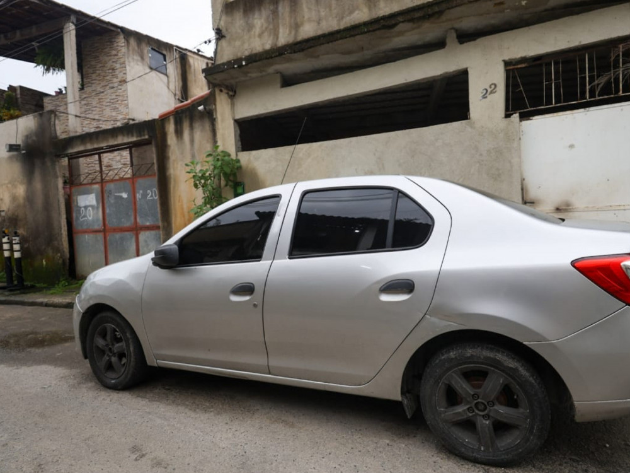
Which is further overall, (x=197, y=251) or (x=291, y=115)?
(x=291, y=115)

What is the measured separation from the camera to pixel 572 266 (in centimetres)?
194

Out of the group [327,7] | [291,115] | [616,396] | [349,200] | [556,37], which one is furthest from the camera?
[291,115]

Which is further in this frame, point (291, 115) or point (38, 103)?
point (38, 103)

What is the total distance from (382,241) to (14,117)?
1249 centimetres

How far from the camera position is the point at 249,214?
3.04 meters

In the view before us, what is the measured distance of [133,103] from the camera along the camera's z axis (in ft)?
44.3

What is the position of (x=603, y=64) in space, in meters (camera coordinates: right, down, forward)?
(4.17, -2.49, 5.95)

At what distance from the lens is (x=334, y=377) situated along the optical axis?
255 cm

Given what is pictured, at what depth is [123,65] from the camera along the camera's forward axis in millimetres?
13180

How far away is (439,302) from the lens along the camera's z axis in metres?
2.18

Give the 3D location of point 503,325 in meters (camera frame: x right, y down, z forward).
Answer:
(0.92, 0.43, 2.04)

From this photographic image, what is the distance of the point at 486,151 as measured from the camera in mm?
5139

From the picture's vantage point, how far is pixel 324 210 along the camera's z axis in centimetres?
276

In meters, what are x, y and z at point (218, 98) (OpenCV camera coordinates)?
(-1.64, -2.35, 7.34)

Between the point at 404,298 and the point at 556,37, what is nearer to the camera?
the point at 404,298

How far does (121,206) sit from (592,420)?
9.01 metres

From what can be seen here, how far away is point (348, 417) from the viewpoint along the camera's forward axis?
283 centimetres

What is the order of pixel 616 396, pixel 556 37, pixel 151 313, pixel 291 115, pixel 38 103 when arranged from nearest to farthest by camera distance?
pixel 616 396 → pixel 151 313 → pixel 556 37 → pixel 291 115 → pixel 38 103

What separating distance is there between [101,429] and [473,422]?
7.70 feet

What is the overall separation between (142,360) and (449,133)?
4307 millimetres

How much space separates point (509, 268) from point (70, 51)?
43.1 feet

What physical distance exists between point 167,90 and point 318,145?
424 inches
